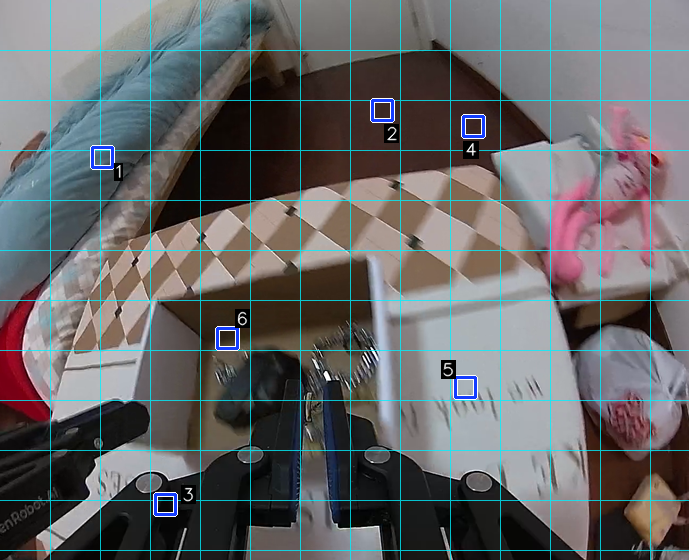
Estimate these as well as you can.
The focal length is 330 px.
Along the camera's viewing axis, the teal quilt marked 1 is 46.4 cm out.
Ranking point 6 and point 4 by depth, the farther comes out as point 4.
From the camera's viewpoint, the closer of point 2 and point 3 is point 3.
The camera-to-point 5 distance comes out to 21.6 cm.
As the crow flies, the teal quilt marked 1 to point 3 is 65.1 cm.
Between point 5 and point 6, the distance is 20.6 cm.
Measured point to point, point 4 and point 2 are 43.3 cm apart.
